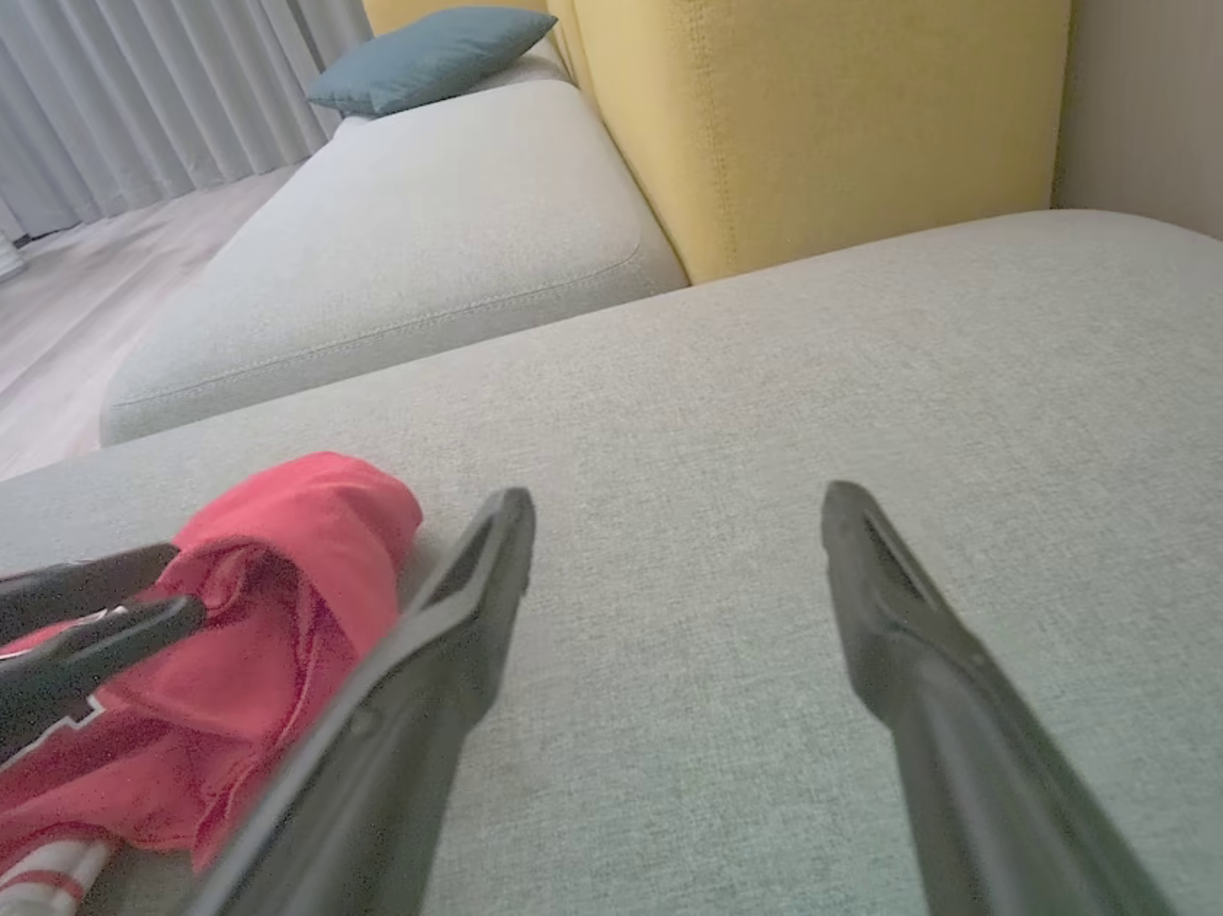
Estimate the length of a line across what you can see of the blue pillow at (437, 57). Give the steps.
Actual size ≈ 54.4 cm
Edge pixels: (326, 105), (541, 13)
Size in the image = √((541 - 326)² + (105 - 13)²) = 234 px
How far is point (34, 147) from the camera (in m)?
3.187
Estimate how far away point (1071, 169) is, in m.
0.582
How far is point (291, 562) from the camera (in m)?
0.206
